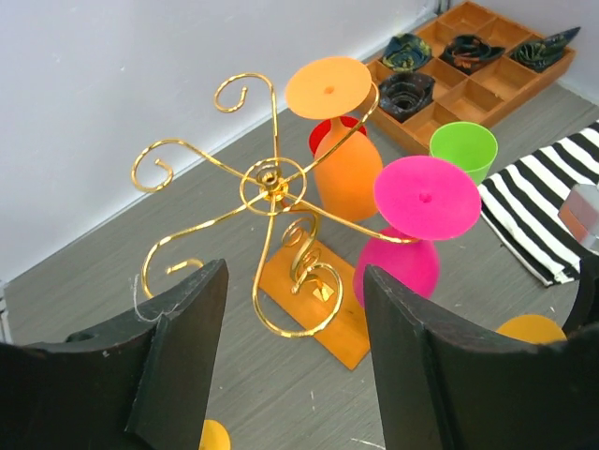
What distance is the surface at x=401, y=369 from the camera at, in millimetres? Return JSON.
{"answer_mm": 93}
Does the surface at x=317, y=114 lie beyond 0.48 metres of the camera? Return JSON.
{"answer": false}
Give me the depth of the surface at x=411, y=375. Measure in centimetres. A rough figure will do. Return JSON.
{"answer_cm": 9}
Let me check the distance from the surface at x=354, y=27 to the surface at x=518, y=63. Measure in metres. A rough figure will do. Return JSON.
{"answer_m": 0.33}
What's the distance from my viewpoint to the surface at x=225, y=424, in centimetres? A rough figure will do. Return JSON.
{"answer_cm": 52}
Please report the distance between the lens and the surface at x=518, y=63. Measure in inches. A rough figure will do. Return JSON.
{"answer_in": 26}
